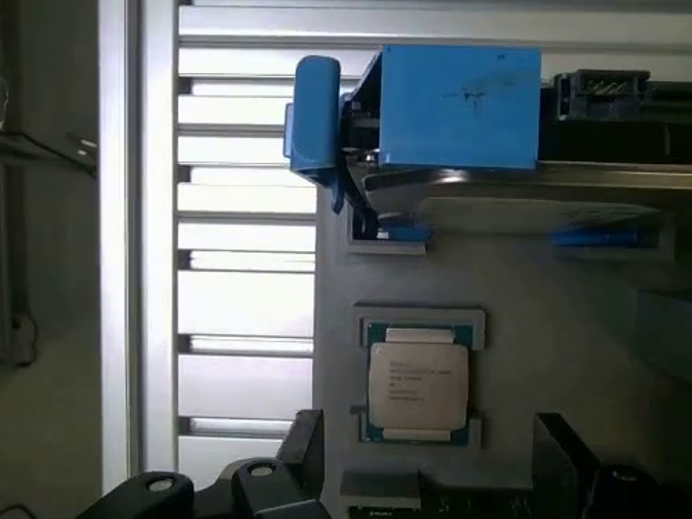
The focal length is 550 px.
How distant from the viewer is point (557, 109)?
0.091m

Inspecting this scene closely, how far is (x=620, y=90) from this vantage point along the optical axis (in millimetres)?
90

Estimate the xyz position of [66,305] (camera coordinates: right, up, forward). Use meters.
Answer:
(-0.563, -0.094, 1.131)

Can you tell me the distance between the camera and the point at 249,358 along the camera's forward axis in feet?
0.846

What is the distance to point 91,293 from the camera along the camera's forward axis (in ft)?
3.683

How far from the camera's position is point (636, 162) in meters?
0.089

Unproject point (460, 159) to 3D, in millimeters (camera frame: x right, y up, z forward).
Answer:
(18, 16, 86)

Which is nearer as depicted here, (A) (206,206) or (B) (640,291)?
(B) (640,291)

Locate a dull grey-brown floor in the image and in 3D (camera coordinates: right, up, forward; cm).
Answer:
(40, 402), at (-62.9, -29.6, 115.0)

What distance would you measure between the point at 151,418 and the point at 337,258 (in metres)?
0.120

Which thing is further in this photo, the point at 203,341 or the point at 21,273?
the point at 21,273

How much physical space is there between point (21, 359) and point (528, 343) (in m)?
1.156

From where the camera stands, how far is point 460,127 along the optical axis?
0.284 ft

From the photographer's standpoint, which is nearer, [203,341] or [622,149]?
[622,149]

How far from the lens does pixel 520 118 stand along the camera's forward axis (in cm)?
8.6

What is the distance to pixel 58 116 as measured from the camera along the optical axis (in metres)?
1.086

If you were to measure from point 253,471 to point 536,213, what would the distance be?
0.098 metres

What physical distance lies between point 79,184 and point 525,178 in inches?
46.20
